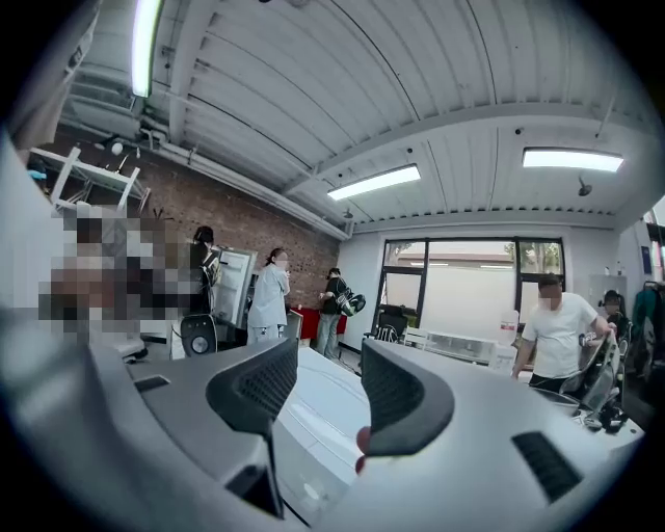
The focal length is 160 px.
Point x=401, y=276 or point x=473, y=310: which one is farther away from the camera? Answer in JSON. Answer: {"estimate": "point x=401, y=276"}
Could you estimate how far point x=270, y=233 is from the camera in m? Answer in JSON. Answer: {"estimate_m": 2.75}
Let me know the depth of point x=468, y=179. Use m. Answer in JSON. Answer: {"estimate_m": 1.52}
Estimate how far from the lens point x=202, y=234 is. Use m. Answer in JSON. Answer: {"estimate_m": 1.30}
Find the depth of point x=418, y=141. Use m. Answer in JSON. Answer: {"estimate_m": 1.14}
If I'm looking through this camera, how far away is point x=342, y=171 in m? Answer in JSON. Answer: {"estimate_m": 2.08}
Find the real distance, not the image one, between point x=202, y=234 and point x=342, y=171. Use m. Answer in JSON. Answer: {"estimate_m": 1.95}
